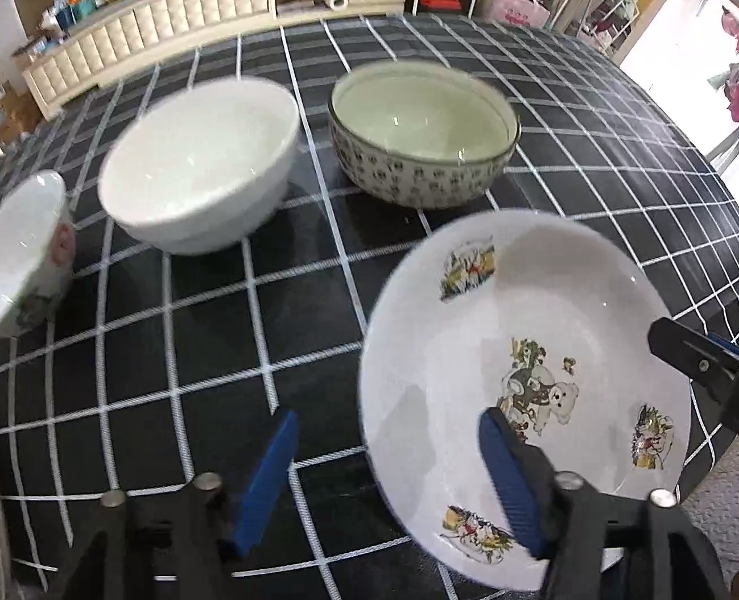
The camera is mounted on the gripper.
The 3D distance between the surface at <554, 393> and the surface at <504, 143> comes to 13.1 cm.
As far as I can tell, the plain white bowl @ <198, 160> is 18.5 cm from the camera.
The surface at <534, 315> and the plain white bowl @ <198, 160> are 21.4 cm apart.
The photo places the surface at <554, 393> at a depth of 15.1 cm.
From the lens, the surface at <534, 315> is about 16.7 cm away.
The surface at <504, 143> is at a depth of 16.0 cm.
